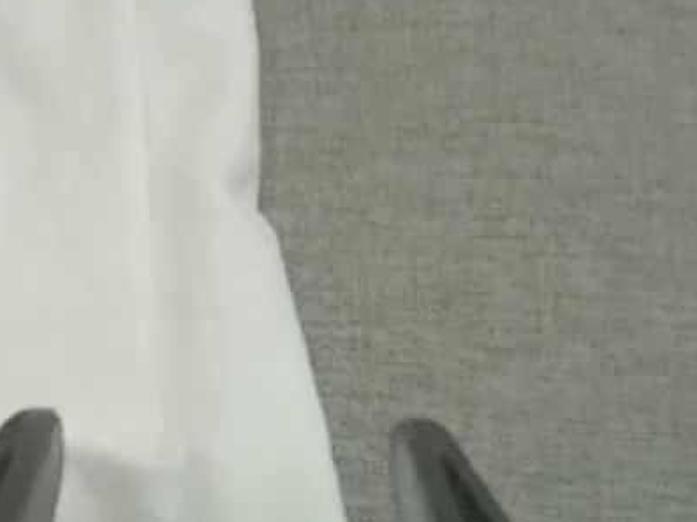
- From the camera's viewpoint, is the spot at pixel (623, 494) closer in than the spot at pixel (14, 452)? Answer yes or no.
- No
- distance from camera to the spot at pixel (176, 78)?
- 6.2 inches
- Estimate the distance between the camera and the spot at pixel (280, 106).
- 6.8 inches
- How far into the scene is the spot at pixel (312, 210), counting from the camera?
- 6.5 inches
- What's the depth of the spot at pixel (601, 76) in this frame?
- 7.1 inches
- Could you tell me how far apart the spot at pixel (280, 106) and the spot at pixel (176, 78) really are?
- 0.9 inches
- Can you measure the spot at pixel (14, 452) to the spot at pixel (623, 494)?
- 4.0 inches
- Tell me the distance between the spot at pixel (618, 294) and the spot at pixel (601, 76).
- 1.8 inches
